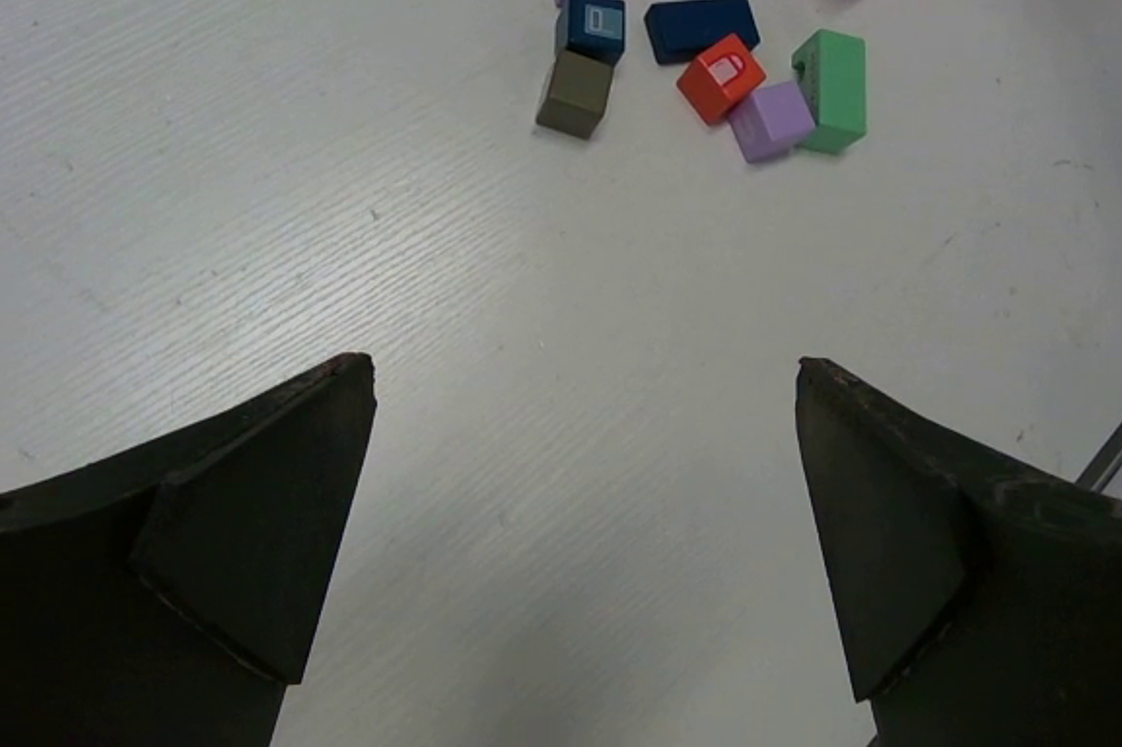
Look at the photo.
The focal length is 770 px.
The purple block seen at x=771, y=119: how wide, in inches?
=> approximately 1.5 inches
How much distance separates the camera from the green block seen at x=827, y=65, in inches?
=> approximately 16.4 inches
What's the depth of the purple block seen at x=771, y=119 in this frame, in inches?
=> approximately 15.7 inches
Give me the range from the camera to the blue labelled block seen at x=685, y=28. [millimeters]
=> approximately 411 millimeters
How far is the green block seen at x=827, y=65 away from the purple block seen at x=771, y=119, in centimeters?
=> approximately 5.2 centimeters
